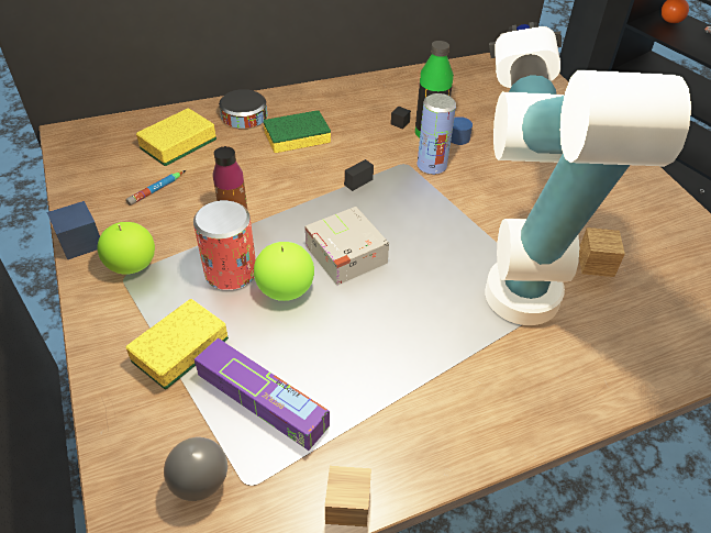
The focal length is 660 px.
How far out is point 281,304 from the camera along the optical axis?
3.066ft

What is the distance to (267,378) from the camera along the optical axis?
2.648 ft

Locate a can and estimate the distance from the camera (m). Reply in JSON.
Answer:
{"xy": [435, 133], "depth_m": 1.079}

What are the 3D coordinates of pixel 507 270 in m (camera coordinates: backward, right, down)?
(-0.855, 0.199, 0.006)

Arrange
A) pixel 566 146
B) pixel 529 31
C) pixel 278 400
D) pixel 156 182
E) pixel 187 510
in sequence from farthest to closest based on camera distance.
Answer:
pixel 156 182 → pixel 529 31 → pixel 278 400 → pixel 187 510 → pixel 566 146

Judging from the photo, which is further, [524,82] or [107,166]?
[107,166]

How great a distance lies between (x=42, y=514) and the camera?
3.926 feet

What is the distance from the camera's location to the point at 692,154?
1.86 m

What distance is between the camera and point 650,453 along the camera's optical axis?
5.009ft

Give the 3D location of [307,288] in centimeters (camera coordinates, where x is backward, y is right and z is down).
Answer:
(-91.7, -6.6, 3.0)

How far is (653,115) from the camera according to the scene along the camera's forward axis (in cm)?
55.9

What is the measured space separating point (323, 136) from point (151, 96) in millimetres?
334

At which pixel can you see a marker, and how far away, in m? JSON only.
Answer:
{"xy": [153, 188], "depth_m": 1.087}

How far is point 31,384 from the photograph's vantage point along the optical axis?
1.37 meters

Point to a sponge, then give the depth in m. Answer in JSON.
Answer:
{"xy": [176, 136], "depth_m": 1.145}

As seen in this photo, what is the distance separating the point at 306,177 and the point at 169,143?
0.764 feet

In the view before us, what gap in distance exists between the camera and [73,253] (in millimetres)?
986

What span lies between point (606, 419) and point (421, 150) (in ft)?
1.76

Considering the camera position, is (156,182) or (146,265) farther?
(156,182)

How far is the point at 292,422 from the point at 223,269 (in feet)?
0.83
